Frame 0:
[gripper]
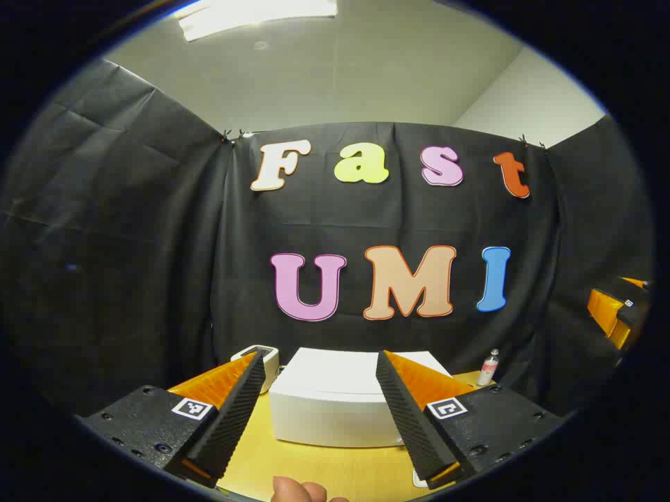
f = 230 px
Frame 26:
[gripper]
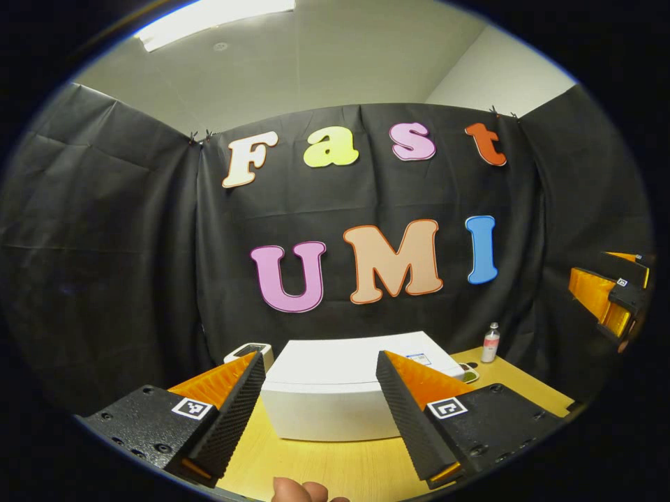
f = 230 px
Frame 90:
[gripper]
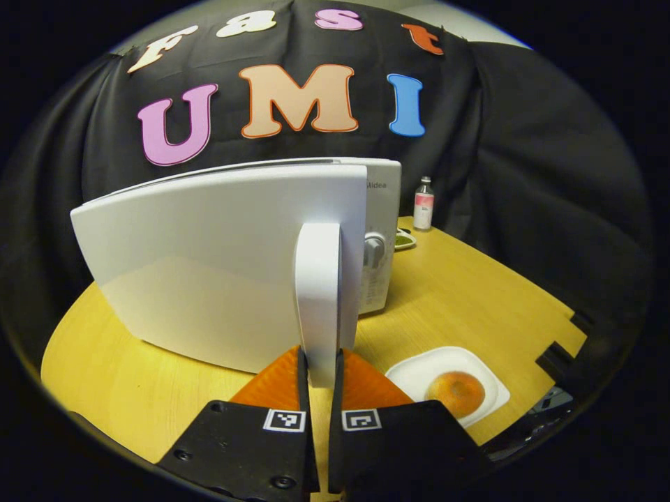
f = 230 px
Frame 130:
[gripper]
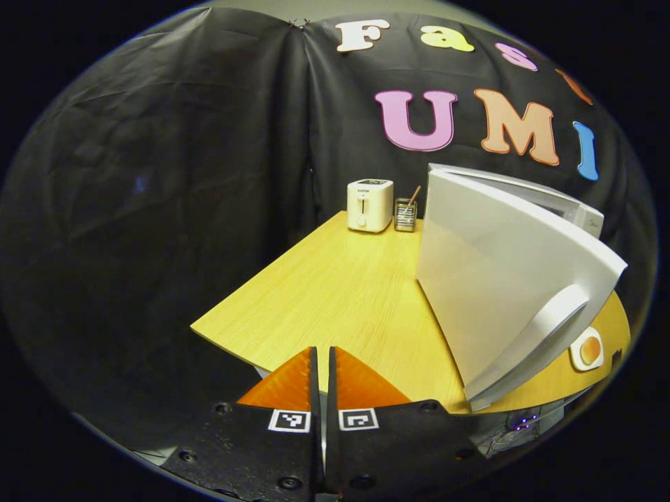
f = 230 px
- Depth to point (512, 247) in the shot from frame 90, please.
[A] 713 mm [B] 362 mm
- A
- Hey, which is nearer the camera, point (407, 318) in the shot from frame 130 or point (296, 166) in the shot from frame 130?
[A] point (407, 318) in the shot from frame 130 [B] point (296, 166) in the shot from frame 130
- A
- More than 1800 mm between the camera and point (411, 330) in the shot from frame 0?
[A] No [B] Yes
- A
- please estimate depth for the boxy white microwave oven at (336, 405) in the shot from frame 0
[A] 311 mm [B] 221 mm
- A
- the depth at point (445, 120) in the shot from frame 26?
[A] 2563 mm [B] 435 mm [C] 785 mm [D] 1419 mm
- C
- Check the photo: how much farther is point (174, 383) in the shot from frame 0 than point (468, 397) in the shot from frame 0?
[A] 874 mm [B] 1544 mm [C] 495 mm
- C
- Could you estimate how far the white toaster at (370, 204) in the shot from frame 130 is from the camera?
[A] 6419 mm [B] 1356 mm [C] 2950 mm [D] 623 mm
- D
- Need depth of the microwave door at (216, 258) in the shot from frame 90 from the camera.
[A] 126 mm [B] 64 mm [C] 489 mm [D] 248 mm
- A
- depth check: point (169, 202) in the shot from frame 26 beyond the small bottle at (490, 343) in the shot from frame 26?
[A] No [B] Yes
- B
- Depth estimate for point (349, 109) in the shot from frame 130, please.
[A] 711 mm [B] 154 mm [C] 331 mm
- A
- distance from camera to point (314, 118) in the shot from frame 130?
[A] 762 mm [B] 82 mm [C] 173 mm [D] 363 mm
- A
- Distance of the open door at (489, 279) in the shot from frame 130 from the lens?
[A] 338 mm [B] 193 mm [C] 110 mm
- B
